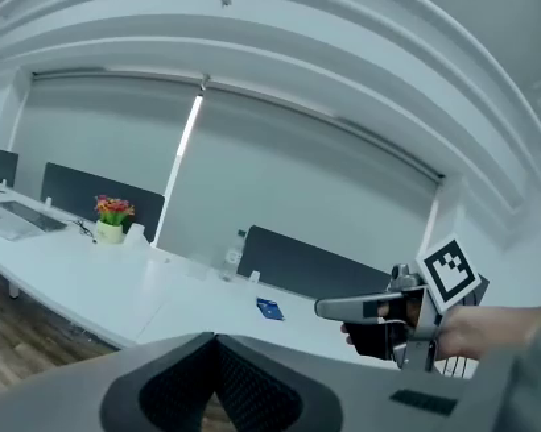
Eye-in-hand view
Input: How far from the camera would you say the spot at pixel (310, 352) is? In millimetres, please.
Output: The distance between the lens and the spot at pixel (310, 352) is 493 mm.
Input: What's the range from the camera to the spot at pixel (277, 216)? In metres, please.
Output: Along the camera's viewing axis, the spot at pixel (277, 216) is 1.185 m out.
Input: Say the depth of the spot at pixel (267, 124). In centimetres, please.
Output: Relative to the camera, the spot at pixel (267, 124) sits at a depth of 117.1 cm.
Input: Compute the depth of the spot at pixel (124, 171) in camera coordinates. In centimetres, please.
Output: Looking through the camera, the spot at pixel (124, 171) is about 103.0 cm away.
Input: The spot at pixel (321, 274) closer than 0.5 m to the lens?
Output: no
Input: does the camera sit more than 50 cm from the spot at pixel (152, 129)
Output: yes
